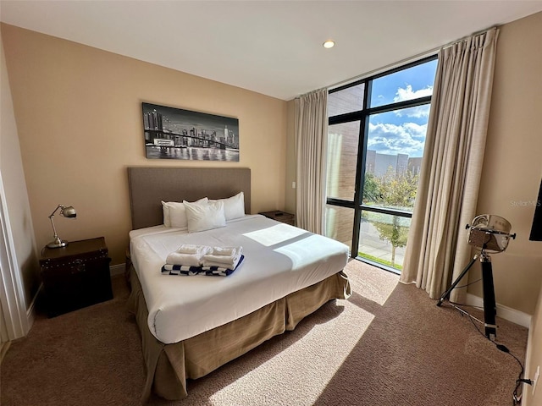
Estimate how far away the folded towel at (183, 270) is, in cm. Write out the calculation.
Opposite edges: (161, 269), (201, 271)
Real size: about 29.3 cm
Size in pixels = sqrt((201 - 161)^2 + (271 - 269)^2) = 40 px
Focal length: about 220 px
Distance from the camera = focal length * real size / size in pixels = 220 * 29.3 / 40 = 161.2 cm
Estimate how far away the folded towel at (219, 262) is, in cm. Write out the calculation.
Opposite edges: (200, 261), (242, 260)
Real size: about 30.6 cm
Size in pixels = sqrt((242 - 200)^2 + (261 - 260)^2) = 42 px
Distance from the camera = focal length * real size / size in pixels = 220 * 30.6 / 42 = 160.3 cm
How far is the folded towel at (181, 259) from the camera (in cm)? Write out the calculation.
Opposite edges: (166, 258), (200, 260)
Real size: about 25.5 cm
Size in pixels = sqrt((200 - 166)^2 + (260 - 258)^2) = 34 px
Distance from the camera = focal length * real size / size in pixels = 220 * 25.5 / 34 = 165.0 cm
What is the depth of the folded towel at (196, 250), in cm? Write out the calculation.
Opposite edges: (177, 249), (211, 250)
Real size: about 27.8 cm
Size in pixels = sqrt((211 - 177)^2 + (250 - 249)^2) = 34 px
Distance from the camera = focal length * real size / size in pixels = 220 * 27.8 / 34 = 179.9 cm
